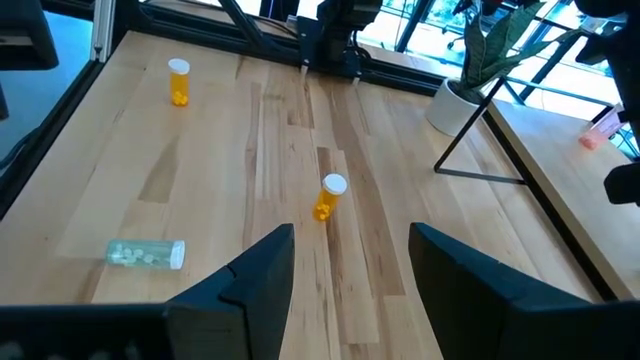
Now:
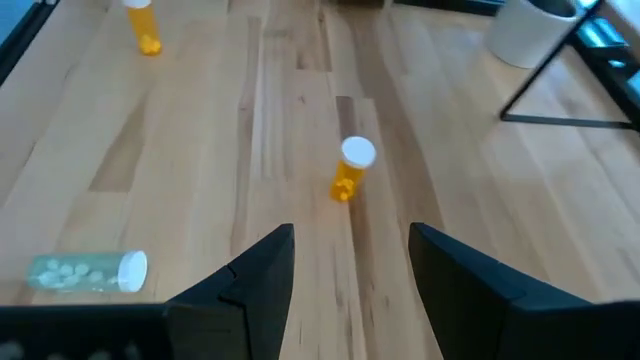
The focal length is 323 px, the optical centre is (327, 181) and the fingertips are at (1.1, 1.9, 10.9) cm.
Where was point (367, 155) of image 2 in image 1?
[341, 186]
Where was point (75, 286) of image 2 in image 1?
[135, 263]
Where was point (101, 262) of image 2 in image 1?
[152, 248]
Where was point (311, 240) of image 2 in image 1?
[299, 245]
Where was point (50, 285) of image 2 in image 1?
[118, 261]
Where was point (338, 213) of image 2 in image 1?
[318, 228]
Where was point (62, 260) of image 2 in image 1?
[124, 245]
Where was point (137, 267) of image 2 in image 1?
[180, 253]
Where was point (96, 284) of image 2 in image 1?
[148, 263]
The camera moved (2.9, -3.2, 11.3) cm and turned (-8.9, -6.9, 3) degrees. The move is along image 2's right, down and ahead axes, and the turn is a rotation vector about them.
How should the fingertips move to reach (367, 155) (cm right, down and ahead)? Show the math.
Same point in image 1: (341, 186)
Lens distortion: small, but the point shifts too little to triangulate reliably
Depth ≈ 24.3 cm
Right of the camera = (x − centre x) × depth / focal length = (367 − 327) × 24.3 / 323 = 3.0 cm
Down from the camera = (y − centre y) × depth / focal length = (155 − 181) × 24.3 / 323 = -2.0 cm
Offset = (right, down, depth) − fingertips = (3.0, -2.0, 24.3) − (1.1, 1.9, 10.9) = (1.9, -3.9, 13.4) cm
Between the fingers? no
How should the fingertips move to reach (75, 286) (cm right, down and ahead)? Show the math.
Same point in image 1: (135, 263)
Lens distortion: small
Without the rotation = (135, 263) rotated by (8.9, 6.9, -3) degrees = (192, 216)
Disparity in x = 192 − 75 = 117 px
Pixels from centre = 192 − 327 = -135 px
Depth = (focal length × move right − pixels from centre × move ahead) / disparity = (323 × 2.9 − (-135) × 11.3) / 117 = (936.7 − (-1525.5)) / 117 = 2462.2 / 117 = 21.0 cm
Right of the camera ≈ -16.6 cm
Down from the camera ≈ 7.0 cm
Offset = (right, down, depth) − fingertips = (-16.6, 7.0, 21.0) − (1.1, 1.9, 10.9) = (-17.7, 5.1, 10.1) cm
Between the fingers? no
